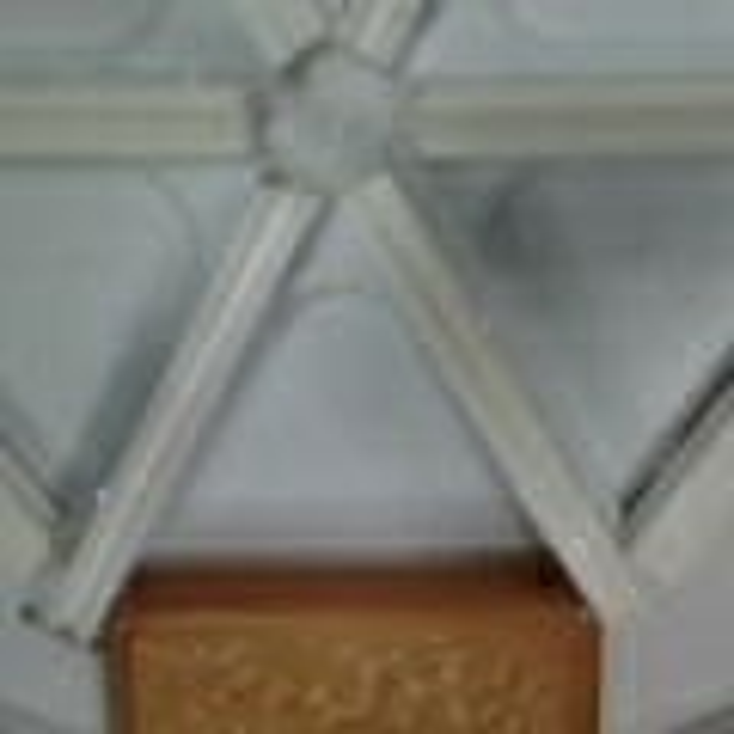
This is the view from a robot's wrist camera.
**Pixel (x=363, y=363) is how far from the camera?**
~15 cm

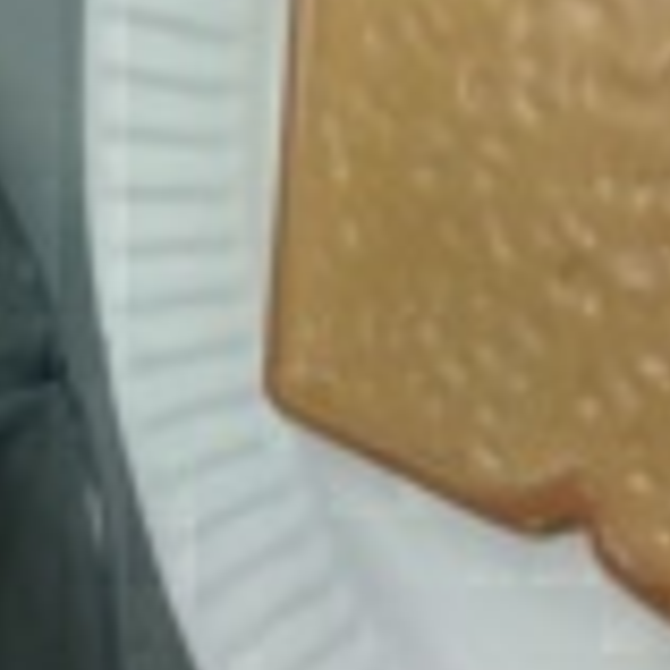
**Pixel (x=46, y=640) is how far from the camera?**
~27 cm

